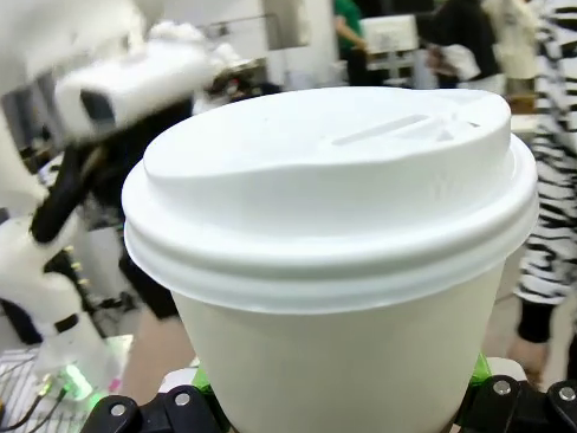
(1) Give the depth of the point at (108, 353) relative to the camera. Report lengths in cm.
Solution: Looks like 86.4 centimeters.
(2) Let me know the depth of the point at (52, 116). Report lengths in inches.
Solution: That's 9.4 inches.
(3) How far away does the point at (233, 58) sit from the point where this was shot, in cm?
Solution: Around 224.4 centimeters.
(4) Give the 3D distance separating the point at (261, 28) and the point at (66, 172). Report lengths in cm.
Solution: approx 623.1 centimeters
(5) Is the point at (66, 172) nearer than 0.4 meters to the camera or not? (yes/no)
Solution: Yes.
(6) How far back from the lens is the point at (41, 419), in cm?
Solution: Maybe 73.0 centimeters.
